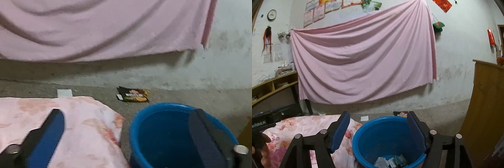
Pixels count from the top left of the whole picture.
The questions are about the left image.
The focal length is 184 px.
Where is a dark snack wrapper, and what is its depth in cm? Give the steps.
Pixel: (134, 95)
Opposite edges: (116, 93), (148, 97)
Size in the image = sqrt((148 - 116)**2 + (97 - 93)**2) = 32 px
True size ~ 22.8 cm
Depth = focal length * true size / size in the image = 184 * 22.8 / 32 = 131.1 cm
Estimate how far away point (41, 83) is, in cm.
115.6
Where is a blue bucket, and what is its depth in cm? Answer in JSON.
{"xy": [154, 139], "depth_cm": 48.7}
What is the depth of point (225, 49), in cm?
140.9
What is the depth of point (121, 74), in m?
1.278
